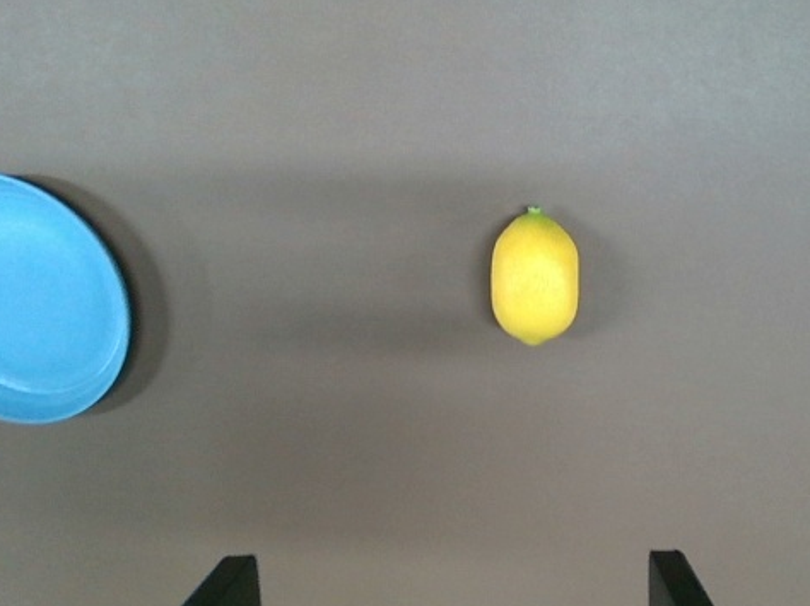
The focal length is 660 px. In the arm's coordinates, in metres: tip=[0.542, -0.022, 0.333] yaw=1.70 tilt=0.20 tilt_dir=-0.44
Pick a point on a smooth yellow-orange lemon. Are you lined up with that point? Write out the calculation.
Smooth yellow-orange lemon: pixel (535, 256)
Where the gripper would land: (524, 294)
Gap right in the image ≈ 0.007 m
Gap up in the image ≈ 0.024 m
Image right, in the arm's axes = (cos(yaw), sin(yaw)) = (cos(1.70), sin(1.70)) = (-0.129, 0.992)
Image up, in the arm's axes = (-sin(yaw), cos(yaw)) = (-0.992, -0.129)
Move = gap right · image right + gap up · image up = 0.007 · (-0.129, 0.992) + 0.024 · (-0.992, -0.129) = (-0.025, 0.004) m
Goal = tip + move = (0.542, -0.022) + (-0.025, 0.004) = (0.517, -0.018) m
Length of the move = √((-0.025)² + 0.004²) = 0.025 m
Lined up (within 0.02 m)? 0.025 ≥ 0.02, so no
